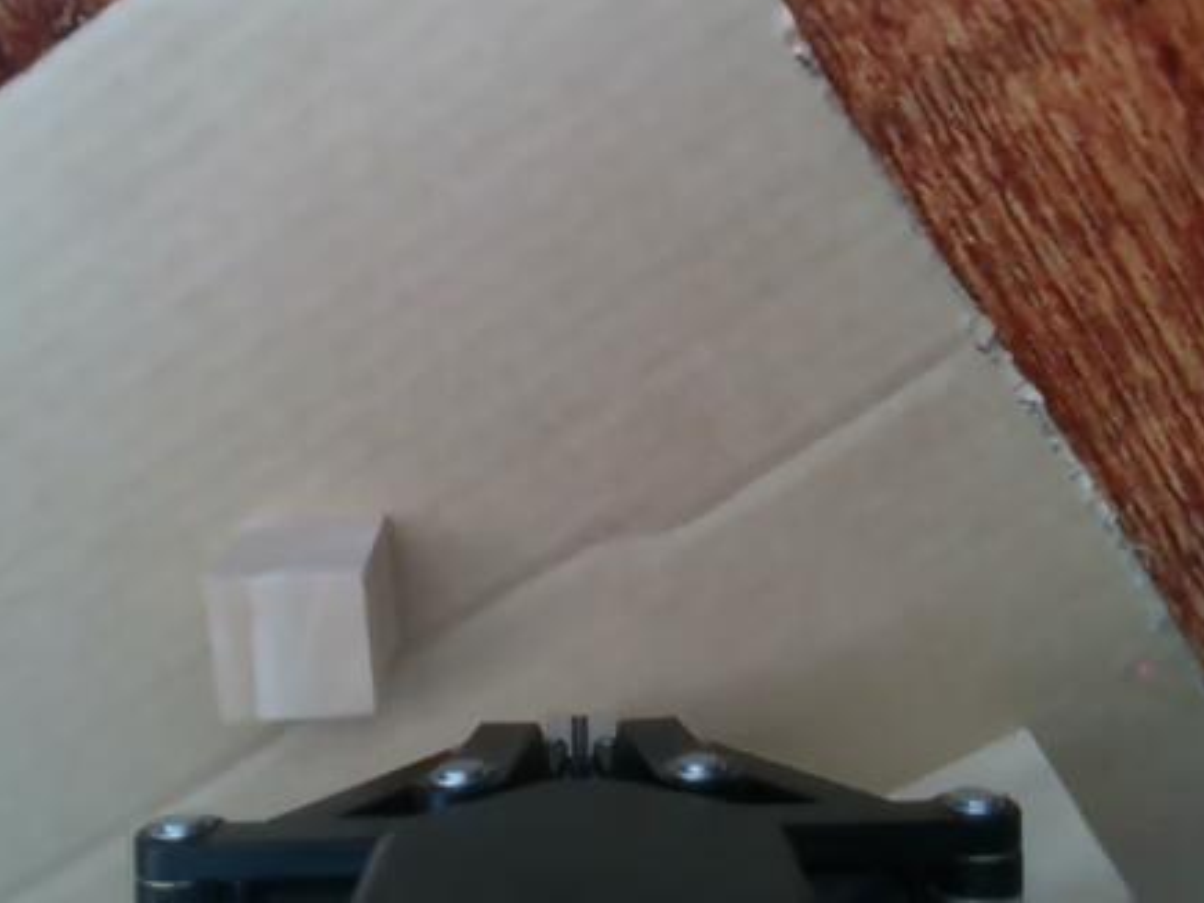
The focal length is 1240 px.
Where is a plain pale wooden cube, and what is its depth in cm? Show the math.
Location: (302, 603)
Edges: (296, 522), (306, 715)
Span in the image = sqrt((306 - 296)**2 + (715 - 522)**2) = 193 px
Actual span ~ 3.9 cm
Depth = focal length * actual span / span in the image = 1240 * 3.9 / 193 = 25.1 cm
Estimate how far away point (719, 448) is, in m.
0.262
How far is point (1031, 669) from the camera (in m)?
0.277
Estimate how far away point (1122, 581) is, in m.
0.273
